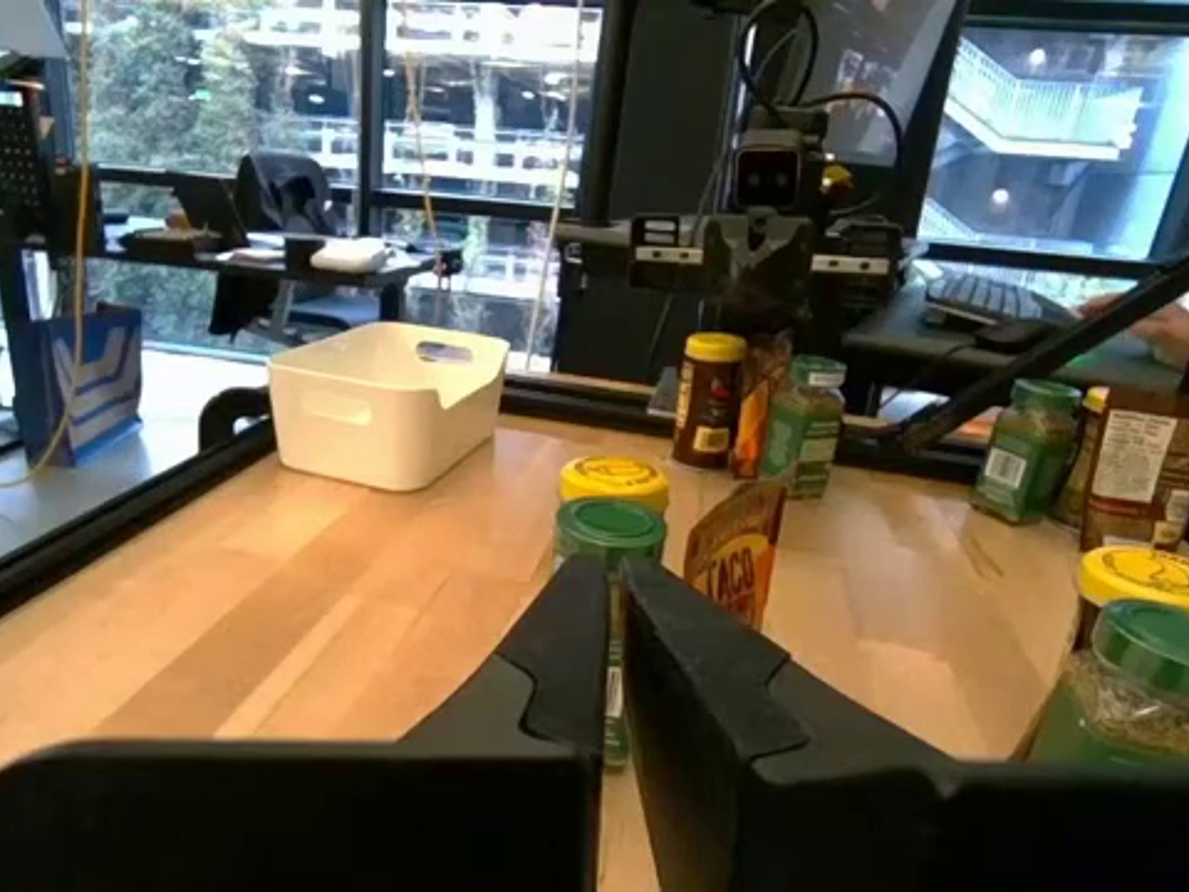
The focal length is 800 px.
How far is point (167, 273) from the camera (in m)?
3.347
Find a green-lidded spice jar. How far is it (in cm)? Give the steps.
Position in the image: (1036, 429)
Opposite edges: (1007, 521), (1052, 382)
Size in pixels = sqrt((1052 - 1007)**2 + (521 - 382)**2) = 146 px
Actual size ~ 11.0 cm
Depth = focal length * actual size / size in pixels = 800 * 11.0 / 146 = 60.3 cm
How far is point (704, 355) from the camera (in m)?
0.653
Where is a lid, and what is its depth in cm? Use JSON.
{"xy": [1180, 652], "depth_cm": 25.5}
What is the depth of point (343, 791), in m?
0.035
